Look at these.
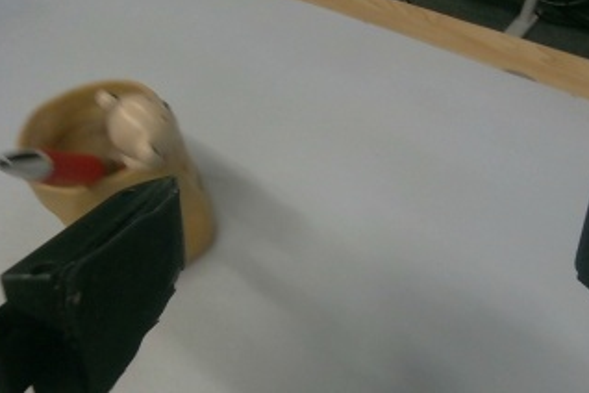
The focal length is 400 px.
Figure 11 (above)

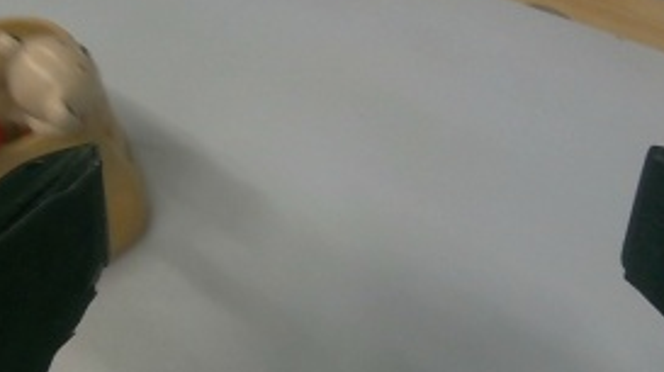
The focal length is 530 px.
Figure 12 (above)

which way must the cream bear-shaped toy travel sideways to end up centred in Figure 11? right
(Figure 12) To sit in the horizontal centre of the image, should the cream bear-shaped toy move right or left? right
